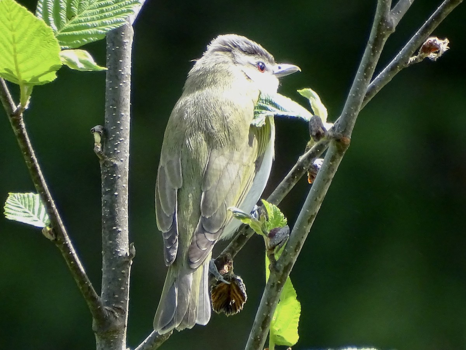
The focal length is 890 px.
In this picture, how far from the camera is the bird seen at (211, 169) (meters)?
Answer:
about 0.347 meters
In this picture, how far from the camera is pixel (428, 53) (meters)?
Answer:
about 0.242 meters
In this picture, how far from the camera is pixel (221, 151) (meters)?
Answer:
about 0.354 meters
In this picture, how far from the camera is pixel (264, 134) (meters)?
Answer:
about 0.374 meters
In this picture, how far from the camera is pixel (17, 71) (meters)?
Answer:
about 0.209 meters
